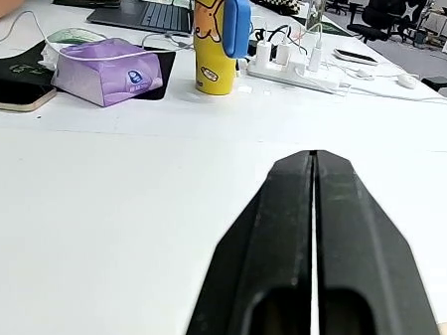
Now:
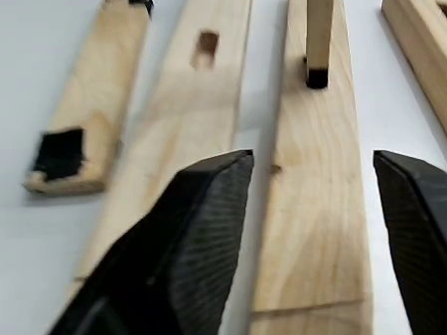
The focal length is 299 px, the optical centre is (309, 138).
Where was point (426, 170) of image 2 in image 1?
on the gripper
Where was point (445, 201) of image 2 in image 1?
on the gripper
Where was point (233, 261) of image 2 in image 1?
on the gripper
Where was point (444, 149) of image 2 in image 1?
out of view
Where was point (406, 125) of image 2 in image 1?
out of view
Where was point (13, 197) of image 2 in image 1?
out of view
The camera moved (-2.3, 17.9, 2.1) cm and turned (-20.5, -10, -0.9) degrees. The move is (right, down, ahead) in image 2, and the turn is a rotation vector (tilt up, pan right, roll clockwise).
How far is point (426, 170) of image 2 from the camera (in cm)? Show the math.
In image 1: it moves with the camera, so can't triangulate
Depth ~ 7.4 cm
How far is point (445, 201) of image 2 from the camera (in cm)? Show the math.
In image 1: it moves with the camera, so can't triangulate
Depth ~ 6.4 cm
